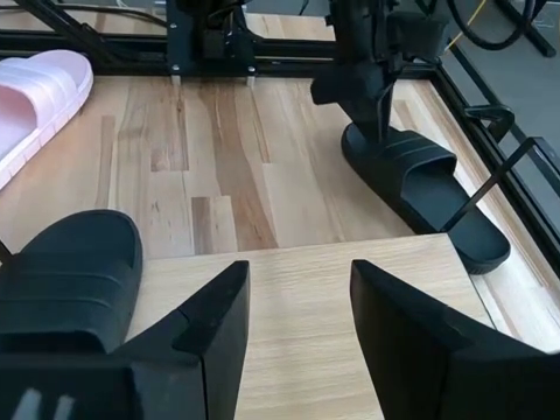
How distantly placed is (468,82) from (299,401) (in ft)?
8.176

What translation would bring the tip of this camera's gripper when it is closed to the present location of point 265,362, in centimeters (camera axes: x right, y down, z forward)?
(-1.9, 9.8, 18.0)

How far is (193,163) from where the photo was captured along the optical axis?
450 millimetres

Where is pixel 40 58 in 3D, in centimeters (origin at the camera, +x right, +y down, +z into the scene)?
(-29.2, -18.4, 44.8)

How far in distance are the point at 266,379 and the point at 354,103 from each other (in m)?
0.278

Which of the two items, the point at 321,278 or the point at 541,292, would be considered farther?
the point at 541,292

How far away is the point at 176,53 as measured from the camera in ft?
1.718

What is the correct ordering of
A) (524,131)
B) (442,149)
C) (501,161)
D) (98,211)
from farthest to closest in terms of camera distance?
(524,131)
(501,161)
(442,149)
(98,211)

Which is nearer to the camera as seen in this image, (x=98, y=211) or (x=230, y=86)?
(x=98, y=211)

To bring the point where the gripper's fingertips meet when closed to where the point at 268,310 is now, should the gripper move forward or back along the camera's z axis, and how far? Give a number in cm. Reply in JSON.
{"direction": "forward", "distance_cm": 20.5}

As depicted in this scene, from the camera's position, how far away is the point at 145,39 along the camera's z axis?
543 millimetres

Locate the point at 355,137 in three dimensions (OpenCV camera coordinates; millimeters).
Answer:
(97, -94, 493)

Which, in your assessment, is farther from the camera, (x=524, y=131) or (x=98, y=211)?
(x=524, y=131)

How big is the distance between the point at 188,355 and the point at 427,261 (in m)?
0.351

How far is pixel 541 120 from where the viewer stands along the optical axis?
220.4 centimetres

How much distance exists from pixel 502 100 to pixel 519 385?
8.630ft

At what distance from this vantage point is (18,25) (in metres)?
0.537

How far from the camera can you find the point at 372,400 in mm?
287

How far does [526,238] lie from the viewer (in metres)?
0.467

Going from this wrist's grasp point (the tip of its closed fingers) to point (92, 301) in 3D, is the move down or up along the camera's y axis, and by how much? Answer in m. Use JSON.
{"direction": "down", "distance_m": 0.039}

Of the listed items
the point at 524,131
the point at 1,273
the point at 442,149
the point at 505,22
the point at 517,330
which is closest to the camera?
the point at 1,273

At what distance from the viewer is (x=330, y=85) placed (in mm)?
393

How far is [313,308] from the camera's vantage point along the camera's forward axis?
0.323 metres

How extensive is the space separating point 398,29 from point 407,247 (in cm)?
21.5

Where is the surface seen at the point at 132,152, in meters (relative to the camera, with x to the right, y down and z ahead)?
(-0.176, -0.069, 0.445)

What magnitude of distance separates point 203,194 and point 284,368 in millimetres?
215

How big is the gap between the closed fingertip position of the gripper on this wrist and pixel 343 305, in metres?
0.234
